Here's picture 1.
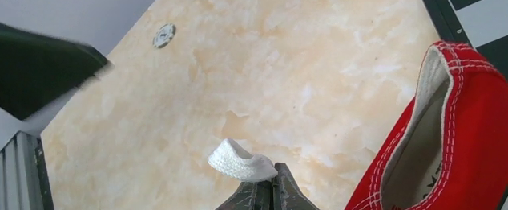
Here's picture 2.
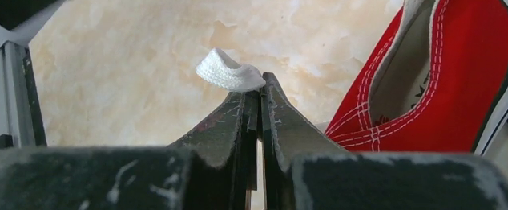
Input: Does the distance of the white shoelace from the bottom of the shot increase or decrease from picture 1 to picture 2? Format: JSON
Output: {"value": "increase"}
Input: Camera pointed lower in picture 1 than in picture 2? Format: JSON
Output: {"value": "no"}
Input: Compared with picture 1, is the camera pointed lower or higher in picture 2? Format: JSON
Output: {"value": "lower"}
